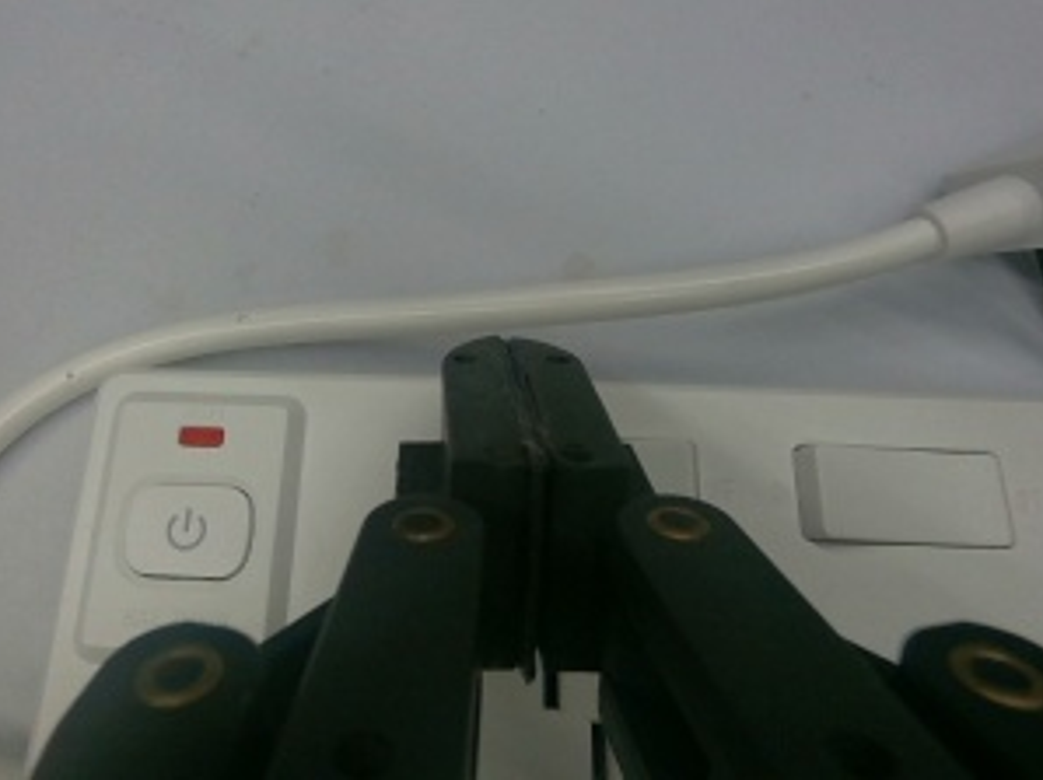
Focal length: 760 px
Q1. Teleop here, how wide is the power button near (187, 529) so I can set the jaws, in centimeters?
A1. 1.8 centimeters

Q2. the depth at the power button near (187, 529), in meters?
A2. Approximately 0.108 meters.

